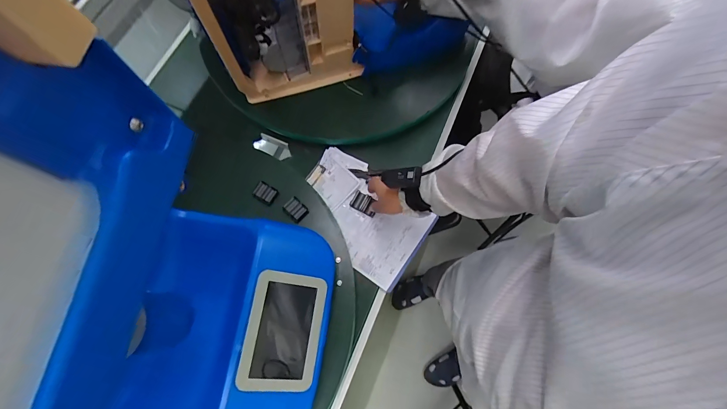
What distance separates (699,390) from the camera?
17.3 centimetres

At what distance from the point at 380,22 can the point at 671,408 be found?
2.436 ft

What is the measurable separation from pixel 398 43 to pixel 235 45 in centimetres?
35.3

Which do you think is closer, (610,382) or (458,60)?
(610,382)

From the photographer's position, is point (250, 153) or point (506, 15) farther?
point (250, 153)

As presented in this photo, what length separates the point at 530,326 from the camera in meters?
0.33

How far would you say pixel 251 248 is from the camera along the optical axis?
601 mm

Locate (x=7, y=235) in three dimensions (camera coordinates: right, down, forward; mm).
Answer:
(-147, 13, 133)

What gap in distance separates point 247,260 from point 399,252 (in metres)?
0.32

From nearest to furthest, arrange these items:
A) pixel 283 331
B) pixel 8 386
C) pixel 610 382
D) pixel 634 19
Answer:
pixel 8 386
pixel 610 382
pixel 634 19
pixel 283 331

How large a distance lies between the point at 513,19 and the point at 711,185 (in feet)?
1.17

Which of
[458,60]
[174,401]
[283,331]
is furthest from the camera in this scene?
[283,331]

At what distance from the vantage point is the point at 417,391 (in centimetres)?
118.2

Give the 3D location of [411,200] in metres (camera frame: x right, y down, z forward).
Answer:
(0.085, -0.007, 0.565)

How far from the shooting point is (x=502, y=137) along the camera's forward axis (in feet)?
1.13

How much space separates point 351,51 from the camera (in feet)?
2.33

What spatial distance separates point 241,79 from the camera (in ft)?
2.20

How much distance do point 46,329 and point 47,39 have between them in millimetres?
130

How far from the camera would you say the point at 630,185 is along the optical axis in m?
0.19

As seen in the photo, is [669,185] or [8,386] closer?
[8,386]

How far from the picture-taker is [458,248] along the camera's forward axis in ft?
4.23

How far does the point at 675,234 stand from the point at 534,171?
0.457ft

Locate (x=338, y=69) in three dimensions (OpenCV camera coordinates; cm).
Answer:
(-5.9, -31.5, 74.8)
